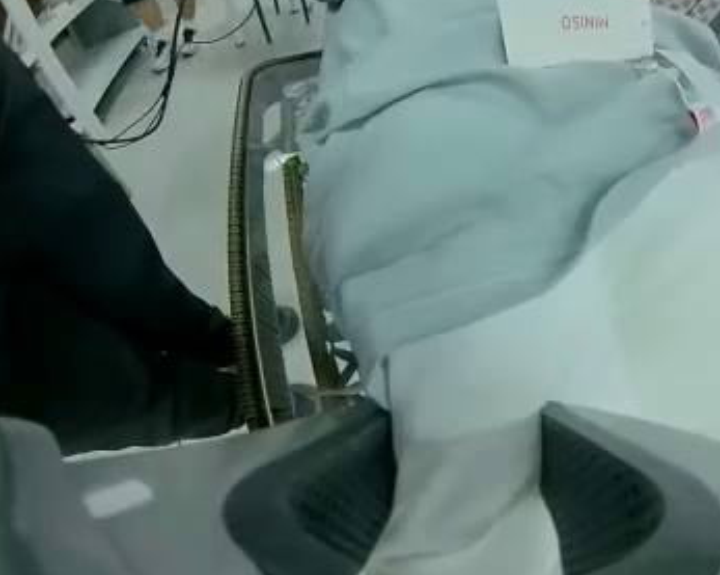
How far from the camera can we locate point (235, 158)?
12.33 inches

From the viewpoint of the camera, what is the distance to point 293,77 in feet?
1.200

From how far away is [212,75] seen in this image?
1586 millimetres

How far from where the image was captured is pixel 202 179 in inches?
51.04

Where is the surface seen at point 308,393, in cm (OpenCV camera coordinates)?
(-4.1, 7.9, 24.5)

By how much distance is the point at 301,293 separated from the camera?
27.6cm

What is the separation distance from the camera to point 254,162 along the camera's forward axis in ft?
1.048

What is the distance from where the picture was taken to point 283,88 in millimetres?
362

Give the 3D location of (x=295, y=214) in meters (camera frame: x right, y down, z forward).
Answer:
(-0.062, -0.067, 0.303)

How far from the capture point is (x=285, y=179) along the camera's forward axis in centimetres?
31.6

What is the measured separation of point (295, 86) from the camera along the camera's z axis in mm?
355
